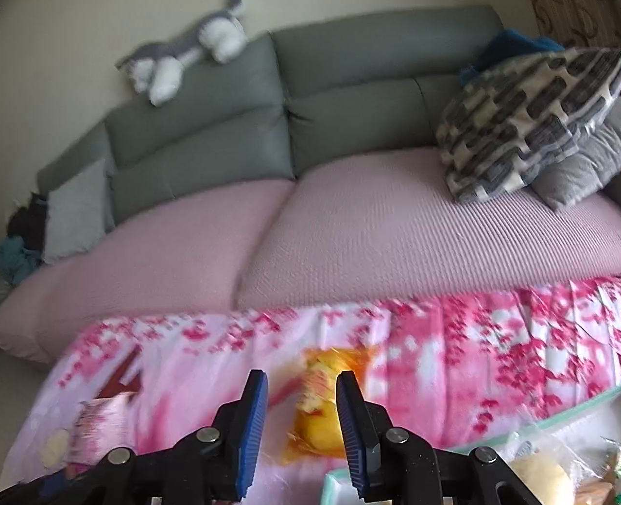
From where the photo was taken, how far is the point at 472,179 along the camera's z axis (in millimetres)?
404

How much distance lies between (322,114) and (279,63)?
287mm

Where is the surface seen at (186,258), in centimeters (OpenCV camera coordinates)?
(-23.9, 0.6, 54.6)

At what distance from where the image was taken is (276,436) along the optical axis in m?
0.214

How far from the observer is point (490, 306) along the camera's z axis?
0.899 feet

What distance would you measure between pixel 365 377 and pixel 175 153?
0.969 meters

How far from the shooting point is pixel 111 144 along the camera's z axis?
1046 millimetres

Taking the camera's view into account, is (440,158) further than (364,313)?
Yes

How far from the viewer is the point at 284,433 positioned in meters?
0.214

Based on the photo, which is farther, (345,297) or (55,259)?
(55,259)

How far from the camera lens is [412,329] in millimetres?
275

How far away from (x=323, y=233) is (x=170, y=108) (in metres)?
0.844

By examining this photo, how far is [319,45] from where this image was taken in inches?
31.16

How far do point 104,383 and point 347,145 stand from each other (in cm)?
78.2

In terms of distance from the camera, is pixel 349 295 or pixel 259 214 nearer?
pixel 349 295

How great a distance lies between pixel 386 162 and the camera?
0.675m

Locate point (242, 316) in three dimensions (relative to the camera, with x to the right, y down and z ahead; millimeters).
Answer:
(-85, 80, 363)
